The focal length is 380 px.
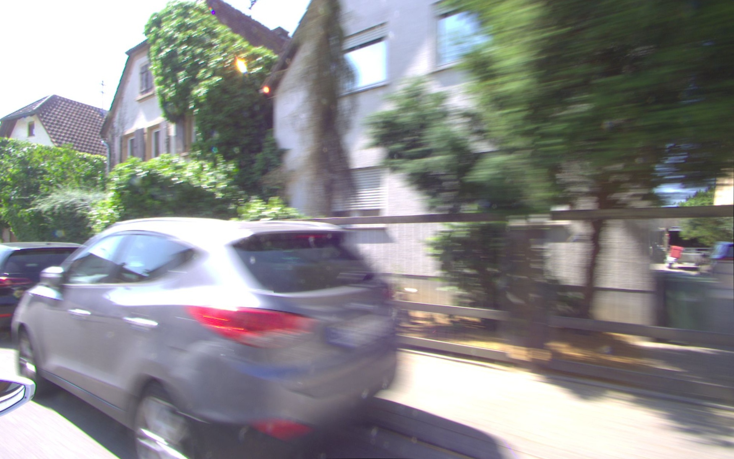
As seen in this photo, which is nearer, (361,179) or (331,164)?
(331,164)

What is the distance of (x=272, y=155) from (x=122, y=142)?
28.9 ft

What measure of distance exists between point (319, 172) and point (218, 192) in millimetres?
3054

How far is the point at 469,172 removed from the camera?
4325mm

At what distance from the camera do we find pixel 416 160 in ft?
15.3

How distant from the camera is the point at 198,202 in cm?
783

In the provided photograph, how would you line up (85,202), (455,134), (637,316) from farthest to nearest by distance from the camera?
1. (85,202)
2. (637,316)
3. (455,134)

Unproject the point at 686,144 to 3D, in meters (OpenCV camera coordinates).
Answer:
(2.73, -0.75, 3.21)

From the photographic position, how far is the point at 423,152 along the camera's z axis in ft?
14.7

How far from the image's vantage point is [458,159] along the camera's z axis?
13.7ft

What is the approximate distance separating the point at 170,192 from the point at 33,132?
22369mm

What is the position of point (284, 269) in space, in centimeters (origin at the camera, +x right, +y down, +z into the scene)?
(-48, 18, 218)

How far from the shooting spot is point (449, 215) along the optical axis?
14.9 feet

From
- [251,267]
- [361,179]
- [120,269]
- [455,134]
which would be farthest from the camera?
[361,179]

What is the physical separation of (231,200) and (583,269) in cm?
701

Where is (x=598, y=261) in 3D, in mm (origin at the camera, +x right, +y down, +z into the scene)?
(3013, 318, 4901)

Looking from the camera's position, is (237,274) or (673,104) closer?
(237,274)

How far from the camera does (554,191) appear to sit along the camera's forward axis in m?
3.90

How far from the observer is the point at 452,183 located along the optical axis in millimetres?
4602

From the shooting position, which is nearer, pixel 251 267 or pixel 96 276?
pixel 251 267

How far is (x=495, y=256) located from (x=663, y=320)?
279 centimetres

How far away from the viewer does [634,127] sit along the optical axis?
296 centimetres

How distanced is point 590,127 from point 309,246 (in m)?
2.52
